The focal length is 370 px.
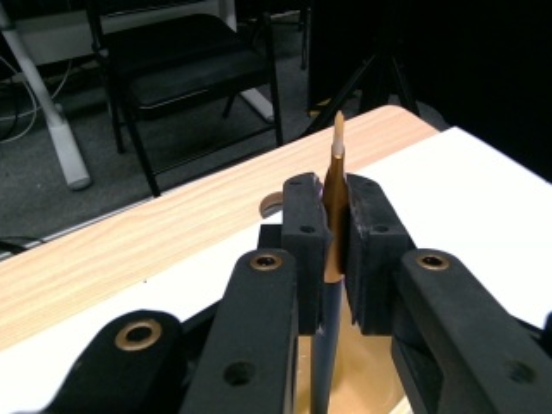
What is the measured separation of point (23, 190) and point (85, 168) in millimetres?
198

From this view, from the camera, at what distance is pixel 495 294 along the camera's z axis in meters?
0.293

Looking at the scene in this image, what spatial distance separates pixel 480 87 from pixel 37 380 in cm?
116.1

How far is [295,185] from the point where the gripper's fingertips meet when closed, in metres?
0.019

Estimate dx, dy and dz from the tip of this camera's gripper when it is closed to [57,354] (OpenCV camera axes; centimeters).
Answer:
(-16.8, 9.5, 15.5)

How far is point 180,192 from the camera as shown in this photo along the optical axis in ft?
1.311

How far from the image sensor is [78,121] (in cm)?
150.8

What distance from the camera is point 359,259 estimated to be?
0.083 m

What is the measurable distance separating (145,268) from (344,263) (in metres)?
0.271

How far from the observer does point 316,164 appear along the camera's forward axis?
42.8 cm

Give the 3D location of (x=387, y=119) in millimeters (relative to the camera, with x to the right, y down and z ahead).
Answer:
(148, -116, 487)

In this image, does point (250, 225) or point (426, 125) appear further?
point (426, 125)

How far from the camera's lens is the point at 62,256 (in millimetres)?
346

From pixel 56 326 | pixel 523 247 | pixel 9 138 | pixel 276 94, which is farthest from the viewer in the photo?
pixel 9 138

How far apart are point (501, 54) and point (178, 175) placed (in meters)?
1.030

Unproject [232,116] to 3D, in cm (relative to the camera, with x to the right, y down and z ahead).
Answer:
(-17.4, -36.5, 152.1)

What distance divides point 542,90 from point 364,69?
1.866 ft

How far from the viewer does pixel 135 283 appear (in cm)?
32.6

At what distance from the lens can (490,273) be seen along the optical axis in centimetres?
30.7

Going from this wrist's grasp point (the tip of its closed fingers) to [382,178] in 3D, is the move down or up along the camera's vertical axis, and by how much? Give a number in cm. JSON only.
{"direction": "up", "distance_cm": 3.6}

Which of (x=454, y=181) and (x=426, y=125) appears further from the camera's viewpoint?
(x=426, y=125)

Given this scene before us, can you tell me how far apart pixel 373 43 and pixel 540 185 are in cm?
104.5

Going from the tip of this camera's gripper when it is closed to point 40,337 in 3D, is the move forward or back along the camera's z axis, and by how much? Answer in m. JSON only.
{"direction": "forward", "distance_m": 0.165}

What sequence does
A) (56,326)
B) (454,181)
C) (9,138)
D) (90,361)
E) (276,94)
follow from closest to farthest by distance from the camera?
(90,361) < (56,326) < (454,181) < (276,94) < (9,138)

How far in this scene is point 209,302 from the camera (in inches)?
11.47

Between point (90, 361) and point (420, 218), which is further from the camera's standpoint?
point (420, 218)

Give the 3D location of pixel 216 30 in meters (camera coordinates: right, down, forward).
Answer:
(-0.173, -0.520, 1.108)
